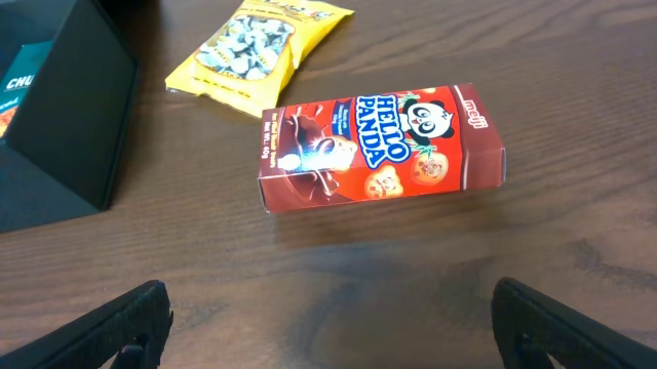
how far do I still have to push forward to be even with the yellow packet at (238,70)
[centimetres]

Approximately 22.1 centimetres

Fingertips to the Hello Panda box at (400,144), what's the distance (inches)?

Approximately 4.7 inches

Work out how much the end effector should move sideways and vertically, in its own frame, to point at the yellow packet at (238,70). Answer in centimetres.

Left 7.5 centimetres / up 4.2 centimetres

